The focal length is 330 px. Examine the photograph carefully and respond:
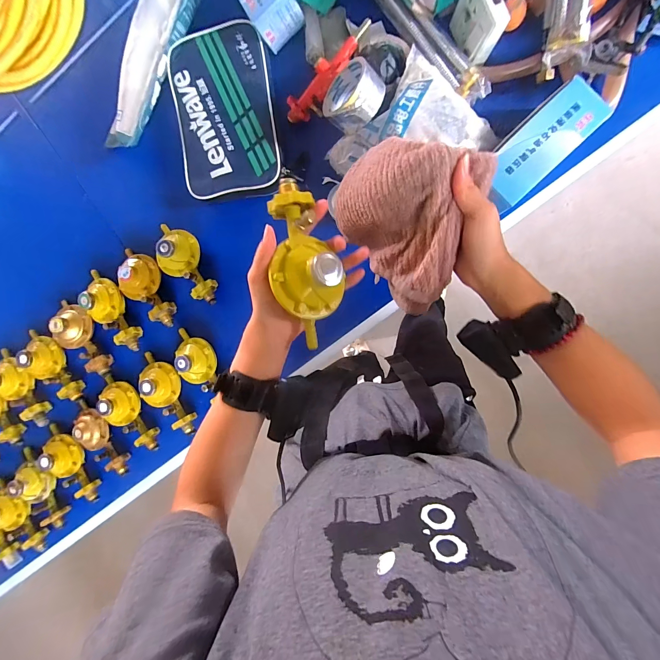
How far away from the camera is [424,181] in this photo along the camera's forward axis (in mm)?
289

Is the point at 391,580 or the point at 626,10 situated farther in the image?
the point at 626,10

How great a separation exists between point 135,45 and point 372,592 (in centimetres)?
80.9

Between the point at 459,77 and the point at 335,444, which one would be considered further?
the point at 459,77

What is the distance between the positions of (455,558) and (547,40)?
66.5 cm

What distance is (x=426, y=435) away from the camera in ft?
1.289

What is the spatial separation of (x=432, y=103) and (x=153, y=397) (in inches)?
26.29

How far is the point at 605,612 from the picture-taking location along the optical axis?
164 millimetres

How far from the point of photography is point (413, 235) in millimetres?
330

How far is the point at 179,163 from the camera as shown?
0.594 meters

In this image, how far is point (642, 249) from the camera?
1221 millimetres

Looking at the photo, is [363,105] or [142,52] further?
[142,52]

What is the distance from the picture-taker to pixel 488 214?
11.30 inches

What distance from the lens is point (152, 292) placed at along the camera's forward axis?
1.998ft

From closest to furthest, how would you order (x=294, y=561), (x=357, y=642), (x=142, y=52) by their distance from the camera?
(x=357, y=642) < (x=294, y=561) < (x=142, y=52)

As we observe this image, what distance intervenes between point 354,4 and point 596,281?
1.376m

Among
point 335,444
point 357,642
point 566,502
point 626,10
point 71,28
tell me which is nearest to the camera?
point 357,642

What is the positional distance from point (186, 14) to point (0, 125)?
0.470 metres

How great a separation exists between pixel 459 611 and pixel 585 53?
2.257ft

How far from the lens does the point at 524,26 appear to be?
0.525 metres

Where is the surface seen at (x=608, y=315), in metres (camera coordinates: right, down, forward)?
(1.180, -0.062, 1.386)

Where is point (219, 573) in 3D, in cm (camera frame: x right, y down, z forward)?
(-7.4, 16.4, 22.0)

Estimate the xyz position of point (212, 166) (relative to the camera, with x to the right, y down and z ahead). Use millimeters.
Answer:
(-203, -282, 564)
